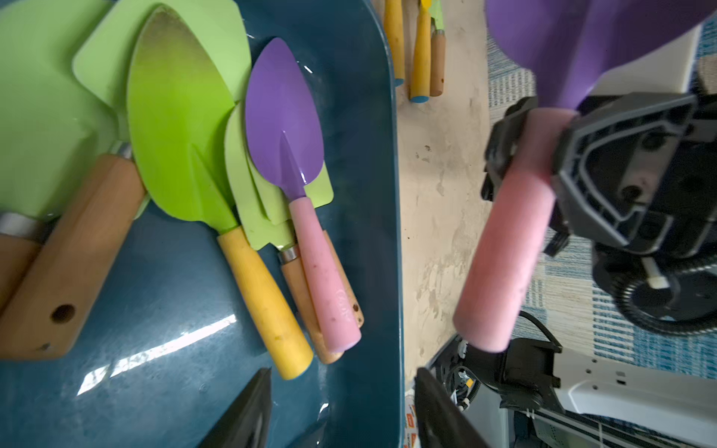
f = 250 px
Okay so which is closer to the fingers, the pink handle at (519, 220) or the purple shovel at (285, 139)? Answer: pink handle
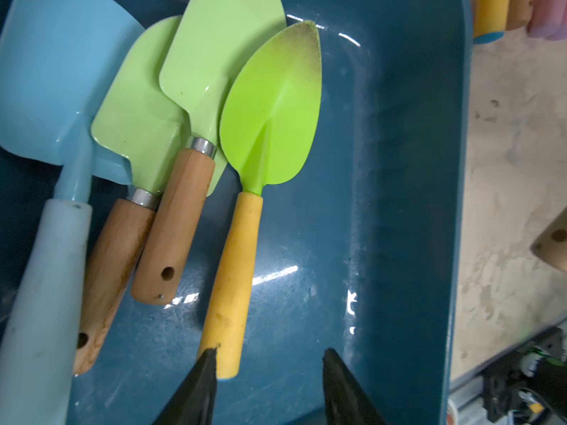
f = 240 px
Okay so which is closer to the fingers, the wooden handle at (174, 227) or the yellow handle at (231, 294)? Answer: yellow handle
